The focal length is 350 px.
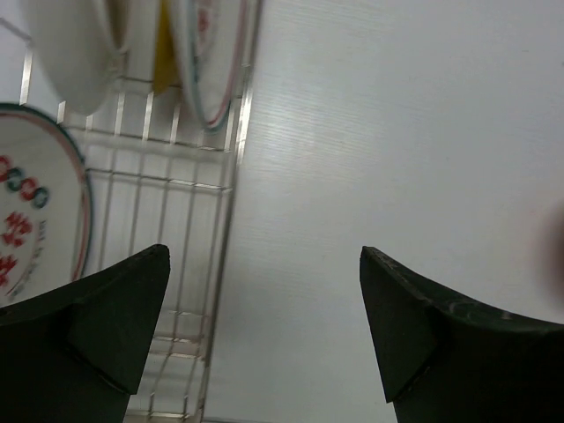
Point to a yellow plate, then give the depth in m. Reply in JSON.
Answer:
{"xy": [164, 44], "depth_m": 0.221}

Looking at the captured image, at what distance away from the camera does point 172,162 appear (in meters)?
0.358

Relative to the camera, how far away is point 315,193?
15.35 inches

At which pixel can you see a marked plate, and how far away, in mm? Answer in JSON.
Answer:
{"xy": [35, 220], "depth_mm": 281}

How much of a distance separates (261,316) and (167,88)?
0.870ft

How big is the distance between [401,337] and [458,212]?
36.3 cm

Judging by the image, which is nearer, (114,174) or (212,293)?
(114,174)

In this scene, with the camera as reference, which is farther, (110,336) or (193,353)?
(193,353)

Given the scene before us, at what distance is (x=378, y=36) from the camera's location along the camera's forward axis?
385 millimetres

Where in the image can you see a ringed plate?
(211, 62)

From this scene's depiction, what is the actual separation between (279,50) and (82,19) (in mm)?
226

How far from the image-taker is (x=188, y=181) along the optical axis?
36.1cm

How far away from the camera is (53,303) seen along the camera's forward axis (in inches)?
3.25

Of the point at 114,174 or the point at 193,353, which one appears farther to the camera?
the point at 193,353

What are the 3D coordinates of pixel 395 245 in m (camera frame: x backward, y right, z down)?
(-0.404, 0.140, 0.036)

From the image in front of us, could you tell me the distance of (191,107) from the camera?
20.5cm

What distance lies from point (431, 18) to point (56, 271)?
47.2cm

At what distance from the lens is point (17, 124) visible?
231 millimetres

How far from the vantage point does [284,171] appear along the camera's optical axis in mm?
384

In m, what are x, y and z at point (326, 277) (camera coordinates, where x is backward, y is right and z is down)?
(-0.398, 0.059, 0.072)
